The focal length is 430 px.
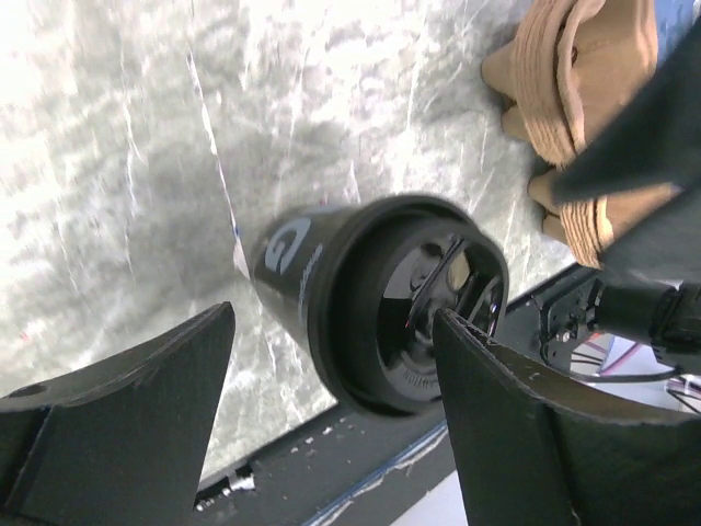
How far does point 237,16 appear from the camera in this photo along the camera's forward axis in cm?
19.8

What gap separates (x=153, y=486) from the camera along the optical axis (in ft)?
0.300

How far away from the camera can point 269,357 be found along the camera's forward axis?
24.6 cm

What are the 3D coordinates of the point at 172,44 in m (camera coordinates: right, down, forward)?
(-0.077, -0.097, 0.185)

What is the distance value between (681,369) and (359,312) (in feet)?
1.237

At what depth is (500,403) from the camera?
0.278 ft

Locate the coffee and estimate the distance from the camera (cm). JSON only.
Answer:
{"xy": [372, 302], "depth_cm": 13.5}

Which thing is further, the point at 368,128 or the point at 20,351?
the point at 368,128

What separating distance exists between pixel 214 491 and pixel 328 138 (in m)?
0.210

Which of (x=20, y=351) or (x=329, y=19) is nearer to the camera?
(x=20, y=351)

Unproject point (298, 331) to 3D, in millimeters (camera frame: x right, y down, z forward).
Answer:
(-19, 24, 159)

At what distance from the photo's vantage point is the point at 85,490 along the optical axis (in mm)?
69

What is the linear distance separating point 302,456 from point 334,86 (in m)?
0.225

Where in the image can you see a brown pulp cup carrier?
[570,78]

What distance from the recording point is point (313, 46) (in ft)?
0.730

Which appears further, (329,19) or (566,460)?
(329,19)

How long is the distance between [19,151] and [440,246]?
164 millimetres

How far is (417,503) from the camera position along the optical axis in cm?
34.9

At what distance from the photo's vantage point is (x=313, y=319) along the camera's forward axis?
140mm
